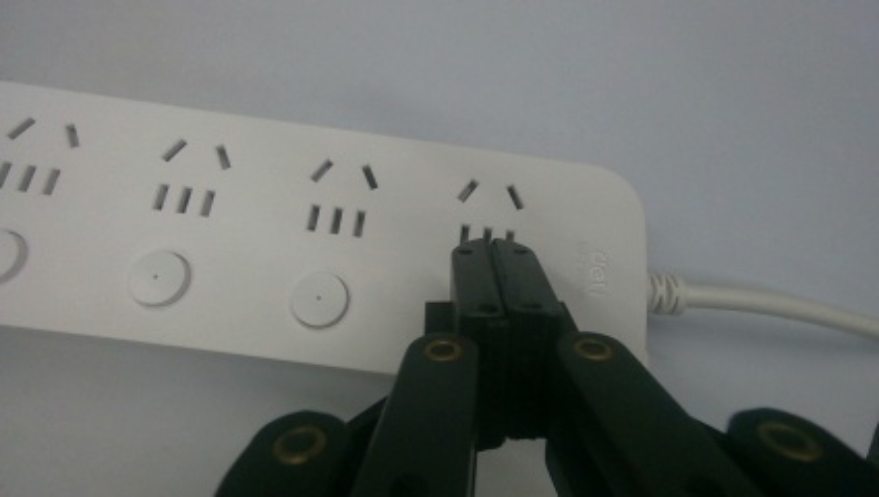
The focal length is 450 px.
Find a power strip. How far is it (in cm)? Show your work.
Position in the image: (212, 232)
Edge pixels: (305, 360), (334, 128)
Size in pixels = √((334 - 305)² + (360 - 128)²) = 234 px
Physical size ≈ 6.5 cm
Depth = focal length × physical size / size in pixels = 450 × 6.5 / 234 = 12.5 cm
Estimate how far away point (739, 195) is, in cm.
17.2
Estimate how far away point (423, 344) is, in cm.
7.2
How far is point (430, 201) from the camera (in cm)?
12.7
